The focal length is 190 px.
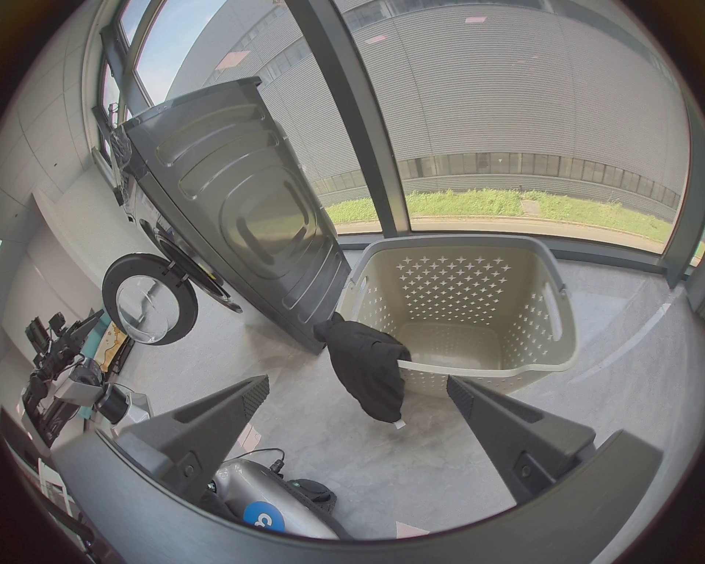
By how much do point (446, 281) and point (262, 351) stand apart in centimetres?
81.6

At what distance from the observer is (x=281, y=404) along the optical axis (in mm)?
600

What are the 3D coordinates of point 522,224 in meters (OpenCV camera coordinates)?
(0.630, -0.212, 0.547)

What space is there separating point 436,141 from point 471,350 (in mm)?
645

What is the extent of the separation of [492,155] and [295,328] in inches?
32.11

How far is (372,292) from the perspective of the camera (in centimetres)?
44.0

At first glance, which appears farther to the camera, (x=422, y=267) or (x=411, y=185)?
(x=411, y=185)

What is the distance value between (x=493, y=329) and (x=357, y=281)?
41.8 centimetres

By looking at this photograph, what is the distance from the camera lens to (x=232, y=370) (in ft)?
2.56

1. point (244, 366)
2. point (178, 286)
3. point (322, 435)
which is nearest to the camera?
point (322, 435)

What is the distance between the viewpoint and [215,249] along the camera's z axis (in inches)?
13.37

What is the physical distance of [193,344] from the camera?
1.04 meters

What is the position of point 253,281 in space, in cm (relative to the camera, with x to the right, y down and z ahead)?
(-23.8, 0.0, 42.6)

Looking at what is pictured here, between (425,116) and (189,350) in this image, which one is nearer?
(425,116)

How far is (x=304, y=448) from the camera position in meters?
0.47

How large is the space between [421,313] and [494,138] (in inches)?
22.91

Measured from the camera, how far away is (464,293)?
41.3 centimetres

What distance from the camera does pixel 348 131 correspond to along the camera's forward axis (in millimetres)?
492

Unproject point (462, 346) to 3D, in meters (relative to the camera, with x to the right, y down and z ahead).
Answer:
(0.320, 0.191, 0.494)

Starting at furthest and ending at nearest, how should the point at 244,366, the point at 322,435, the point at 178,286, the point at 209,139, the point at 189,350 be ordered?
the point at 189,350 → the point at 244,366 → the point at 178,286 → the point at 322,435 → the point at 209,139

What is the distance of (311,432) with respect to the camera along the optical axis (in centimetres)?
50.2

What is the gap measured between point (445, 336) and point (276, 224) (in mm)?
579

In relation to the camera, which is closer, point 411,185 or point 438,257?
point 438,257
